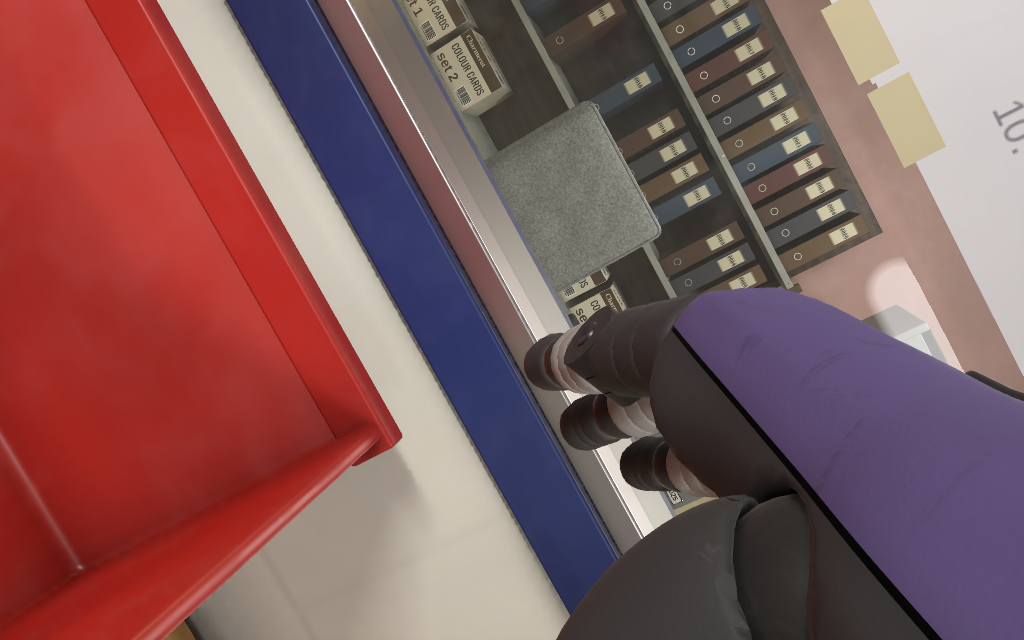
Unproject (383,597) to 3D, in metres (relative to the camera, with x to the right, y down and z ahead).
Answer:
(-0.066, 0.142, 0.421)

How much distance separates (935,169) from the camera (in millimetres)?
346

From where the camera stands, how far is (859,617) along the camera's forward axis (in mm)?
64

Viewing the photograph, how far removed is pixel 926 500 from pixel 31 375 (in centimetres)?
38.1

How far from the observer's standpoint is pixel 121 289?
34.3 centimetres

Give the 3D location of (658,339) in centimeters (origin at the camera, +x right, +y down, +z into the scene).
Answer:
(2.5, 0.3, 14.0)

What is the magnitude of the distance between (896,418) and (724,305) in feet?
0.15

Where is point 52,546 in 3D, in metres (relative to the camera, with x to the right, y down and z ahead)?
(-0.205, 0.101, 0.366)

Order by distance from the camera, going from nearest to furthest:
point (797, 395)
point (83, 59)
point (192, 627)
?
point (797, 395) → point (83, 59) → point (192, 627)

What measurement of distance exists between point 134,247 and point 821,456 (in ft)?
1.05

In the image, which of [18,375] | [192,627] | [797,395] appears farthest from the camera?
[192,627]

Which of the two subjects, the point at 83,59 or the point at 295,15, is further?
the point at 295,15

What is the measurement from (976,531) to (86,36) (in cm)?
35.7

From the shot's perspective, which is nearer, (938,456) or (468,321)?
(938,456)

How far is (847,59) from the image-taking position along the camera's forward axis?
1.132 ft

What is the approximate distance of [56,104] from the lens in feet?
1.09

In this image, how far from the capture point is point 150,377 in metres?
0.35

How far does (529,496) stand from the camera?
386 millimetres

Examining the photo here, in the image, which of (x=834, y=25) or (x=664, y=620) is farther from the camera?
(x=834, y=25)

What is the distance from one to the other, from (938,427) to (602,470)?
31.5 cm

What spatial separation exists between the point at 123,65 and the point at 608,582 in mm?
314

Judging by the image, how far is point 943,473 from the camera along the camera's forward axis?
67 millimetres

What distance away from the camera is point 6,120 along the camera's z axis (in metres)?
0.34
